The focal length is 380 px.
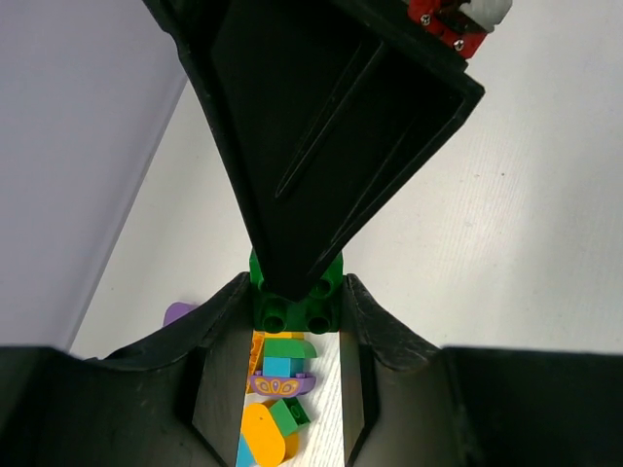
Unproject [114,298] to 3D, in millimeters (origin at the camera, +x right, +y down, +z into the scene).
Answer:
(-282, 86, 552)

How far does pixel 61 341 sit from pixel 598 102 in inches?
29.72

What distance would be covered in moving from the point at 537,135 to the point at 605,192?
81mm

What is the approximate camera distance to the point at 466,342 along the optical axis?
0.350 m

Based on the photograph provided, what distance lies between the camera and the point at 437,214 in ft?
1.294

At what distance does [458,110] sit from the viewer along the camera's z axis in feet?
0.272

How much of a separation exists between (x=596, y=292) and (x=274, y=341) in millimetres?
297

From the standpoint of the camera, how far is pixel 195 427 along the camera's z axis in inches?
3.03

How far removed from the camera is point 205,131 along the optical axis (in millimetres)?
571

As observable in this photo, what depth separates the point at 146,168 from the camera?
24.52 inches

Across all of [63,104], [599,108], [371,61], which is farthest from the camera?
[63,104]

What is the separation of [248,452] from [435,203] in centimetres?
31.7

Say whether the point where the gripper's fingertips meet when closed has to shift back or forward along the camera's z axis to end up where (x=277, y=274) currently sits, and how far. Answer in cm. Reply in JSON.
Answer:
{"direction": "back", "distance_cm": 3.4}

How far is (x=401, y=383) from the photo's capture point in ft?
0.168

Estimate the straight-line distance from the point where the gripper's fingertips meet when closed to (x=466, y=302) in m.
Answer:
0.266

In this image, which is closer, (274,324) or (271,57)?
(271,57)

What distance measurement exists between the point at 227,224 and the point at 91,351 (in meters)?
0.275

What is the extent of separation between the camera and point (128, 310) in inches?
20.99

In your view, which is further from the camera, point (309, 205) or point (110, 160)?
point (110, 160)

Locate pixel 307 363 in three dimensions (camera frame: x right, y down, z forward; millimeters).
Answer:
(0, 133, 408)

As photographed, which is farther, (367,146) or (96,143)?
(96,143)

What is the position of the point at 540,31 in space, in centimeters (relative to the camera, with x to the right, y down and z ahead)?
(25.0, -22.3, 40.4)

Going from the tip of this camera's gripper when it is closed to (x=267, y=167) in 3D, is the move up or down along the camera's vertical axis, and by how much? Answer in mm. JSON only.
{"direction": "up", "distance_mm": 35}

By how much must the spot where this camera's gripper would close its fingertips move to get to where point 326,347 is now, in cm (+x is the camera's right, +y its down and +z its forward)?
(2.6, 9.8, 25.4)

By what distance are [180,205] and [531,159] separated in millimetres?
442

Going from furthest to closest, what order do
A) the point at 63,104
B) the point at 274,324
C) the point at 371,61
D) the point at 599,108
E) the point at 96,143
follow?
the point at 96,143 > the point at 63,104 > the point at 599,108 > the point at 274,324 > the point at 371,61

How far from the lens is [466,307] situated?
1.177ft
